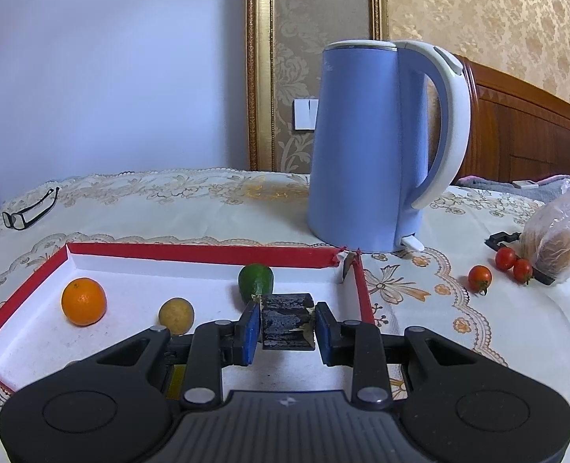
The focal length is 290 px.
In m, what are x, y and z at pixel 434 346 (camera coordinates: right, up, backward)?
(0.044, -0.034, -0.075)

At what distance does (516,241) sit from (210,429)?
0.461m

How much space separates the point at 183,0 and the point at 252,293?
3.140 feet

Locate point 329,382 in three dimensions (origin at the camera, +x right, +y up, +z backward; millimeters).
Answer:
(30, -101, -178)

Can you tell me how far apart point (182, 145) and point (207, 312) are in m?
0.799

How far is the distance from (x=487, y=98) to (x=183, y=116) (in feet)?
3.365

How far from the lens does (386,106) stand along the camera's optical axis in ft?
0.861

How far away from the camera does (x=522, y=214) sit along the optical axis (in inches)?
17.04

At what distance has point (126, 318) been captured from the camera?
22.7cm

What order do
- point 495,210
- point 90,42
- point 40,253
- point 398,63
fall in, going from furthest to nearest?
1. point 90,42
2. point 495,210
3. point 40,253
4. point 398,63

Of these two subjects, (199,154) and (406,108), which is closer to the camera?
(406,108)

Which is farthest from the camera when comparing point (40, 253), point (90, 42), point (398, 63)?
point (90, 42)

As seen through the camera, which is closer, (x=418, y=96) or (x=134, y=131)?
(x=418, y=96)

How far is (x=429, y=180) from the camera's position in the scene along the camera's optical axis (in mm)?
258

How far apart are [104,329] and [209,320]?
0.320 feet

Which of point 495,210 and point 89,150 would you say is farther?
point 89,150

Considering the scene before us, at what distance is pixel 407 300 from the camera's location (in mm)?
250

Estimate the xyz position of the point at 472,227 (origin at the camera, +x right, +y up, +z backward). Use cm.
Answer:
(28.1, 0.7, -37.9)

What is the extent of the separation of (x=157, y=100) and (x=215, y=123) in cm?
21.5

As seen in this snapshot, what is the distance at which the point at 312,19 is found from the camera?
2.231 feet

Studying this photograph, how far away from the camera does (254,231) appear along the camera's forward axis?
37.5cm

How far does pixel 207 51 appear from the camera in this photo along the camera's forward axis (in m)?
0.775

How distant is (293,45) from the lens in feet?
2.342
